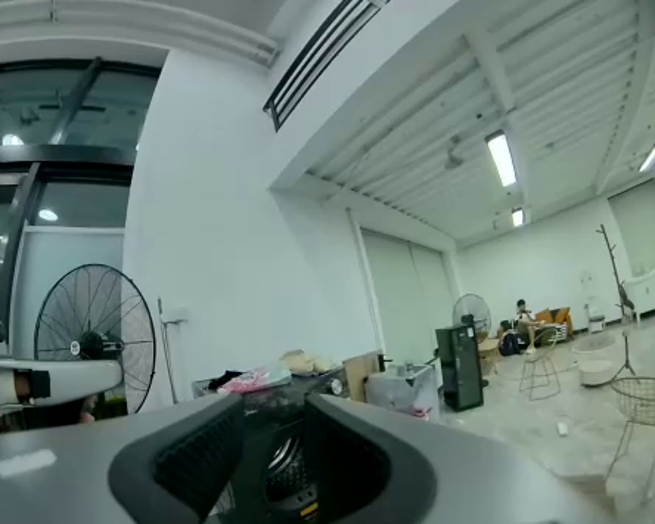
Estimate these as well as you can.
how far away is point x=242, y=253 from the camera in this shot
[metres] Approximately 1.60 m.
how far away is point x=401, y=287 from the camera in this shot
[metres] Approximately 3.46 m.
how far away is point x=250, y=145 from the camera in this shot
[metres] Approximately 2.06 m.
how far away is point x=341, y=257 from the camera in this shot
[metres] Approximately 2.40 m.
how far away is point x=223, y=347 from the camera in this shot
[metres] Approximately 1.26 m.
